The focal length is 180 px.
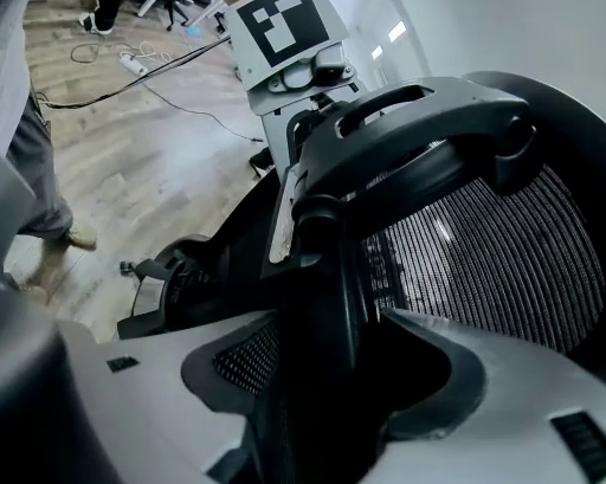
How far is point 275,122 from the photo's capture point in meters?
0.180

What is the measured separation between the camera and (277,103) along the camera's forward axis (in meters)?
0.169

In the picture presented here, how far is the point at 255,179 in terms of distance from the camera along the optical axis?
2122mm

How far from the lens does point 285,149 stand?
0.619 ft

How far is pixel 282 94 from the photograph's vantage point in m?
0.163

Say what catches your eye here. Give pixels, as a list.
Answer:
- mesh (504,260)
